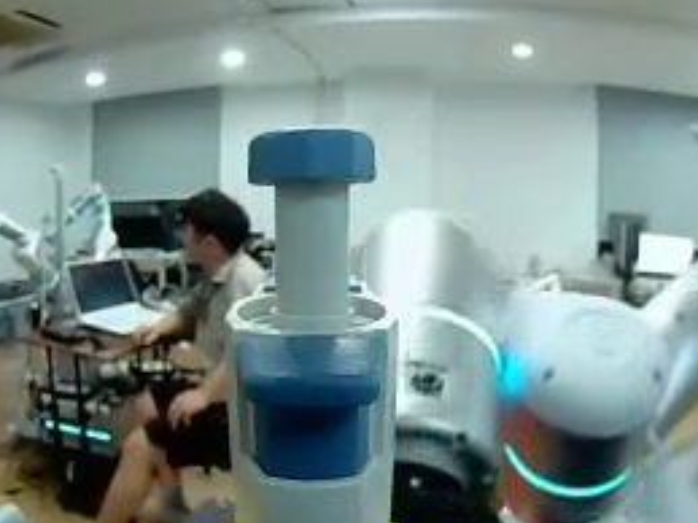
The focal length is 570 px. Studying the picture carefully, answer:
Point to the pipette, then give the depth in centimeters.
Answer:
(313, 376), 9.6 centimeters

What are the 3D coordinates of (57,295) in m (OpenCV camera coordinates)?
(-1.442, 0.146, 2.588)

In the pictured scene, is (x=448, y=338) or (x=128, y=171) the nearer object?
(x=448, y=338)

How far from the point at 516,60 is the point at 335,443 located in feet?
16.234

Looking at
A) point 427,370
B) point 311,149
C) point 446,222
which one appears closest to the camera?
point 311,149

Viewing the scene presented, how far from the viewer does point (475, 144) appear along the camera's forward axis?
5.188 meters

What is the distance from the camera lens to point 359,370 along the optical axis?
3.83 inches

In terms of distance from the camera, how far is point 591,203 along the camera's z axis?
199.33 inches

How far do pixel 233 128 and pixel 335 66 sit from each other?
1.293 m

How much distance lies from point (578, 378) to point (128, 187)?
245.57 inches

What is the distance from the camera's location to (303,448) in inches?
3.88

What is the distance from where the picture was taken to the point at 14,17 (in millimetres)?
3243

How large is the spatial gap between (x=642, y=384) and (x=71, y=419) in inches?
103.44

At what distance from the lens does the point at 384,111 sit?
5204 mm

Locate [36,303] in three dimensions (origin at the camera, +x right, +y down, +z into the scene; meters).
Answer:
(-1.647, 0.194, 2.705)

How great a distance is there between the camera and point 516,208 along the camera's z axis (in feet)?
16.937

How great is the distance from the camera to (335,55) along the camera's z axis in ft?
15.090

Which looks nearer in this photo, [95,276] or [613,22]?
[95,276]
